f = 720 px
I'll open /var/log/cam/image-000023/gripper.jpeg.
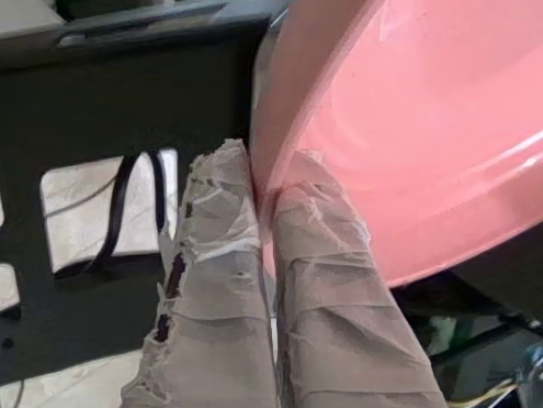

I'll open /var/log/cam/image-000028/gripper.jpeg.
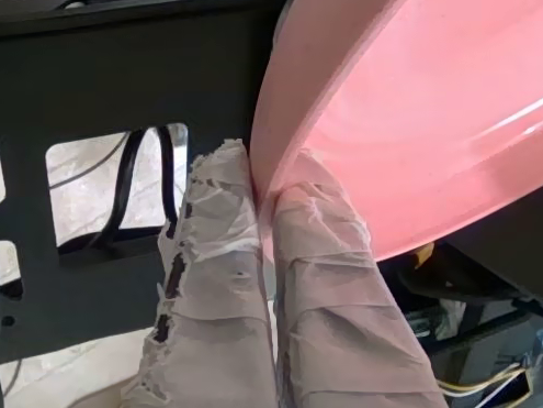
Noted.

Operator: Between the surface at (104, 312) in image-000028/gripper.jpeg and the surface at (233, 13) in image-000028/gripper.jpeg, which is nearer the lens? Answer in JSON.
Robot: {"value": "surface at (233, 13) in image-000028/gripper.jpeg"}
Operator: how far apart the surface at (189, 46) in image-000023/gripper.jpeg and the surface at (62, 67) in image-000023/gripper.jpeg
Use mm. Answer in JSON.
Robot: {"value_mm": 46}
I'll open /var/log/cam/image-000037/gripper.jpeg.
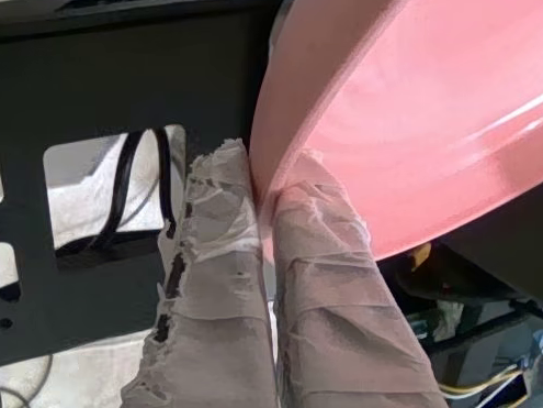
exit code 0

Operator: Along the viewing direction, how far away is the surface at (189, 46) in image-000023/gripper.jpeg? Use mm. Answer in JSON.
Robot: {"value_mm": 253}
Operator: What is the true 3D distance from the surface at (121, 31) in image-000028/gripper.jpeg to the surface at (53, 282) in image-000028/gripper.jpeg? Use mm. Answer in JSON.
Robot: {"value_mm": 106}
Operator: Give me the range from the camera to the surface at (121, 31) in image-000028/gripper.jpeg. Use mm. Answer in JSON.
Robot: {"value_mm": 233}
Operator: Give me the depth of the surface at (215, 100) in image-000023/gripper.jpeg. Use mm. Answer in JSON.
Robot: {"value_mm": 266}
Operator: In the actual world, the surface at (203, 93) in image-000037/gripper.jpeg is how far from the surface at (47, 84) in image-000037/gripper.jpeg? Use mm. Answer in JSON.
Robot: {"value_mm": 56}
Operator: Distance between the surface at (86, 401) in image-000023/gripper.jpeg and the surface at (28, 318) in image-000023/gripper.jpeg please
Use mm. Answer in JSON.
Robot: {"value_mm": 1422}
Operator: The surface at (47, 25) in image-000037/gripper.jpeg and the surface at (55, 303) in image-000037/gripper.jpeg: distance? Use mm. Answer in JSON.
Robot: {"value_mm": 118}
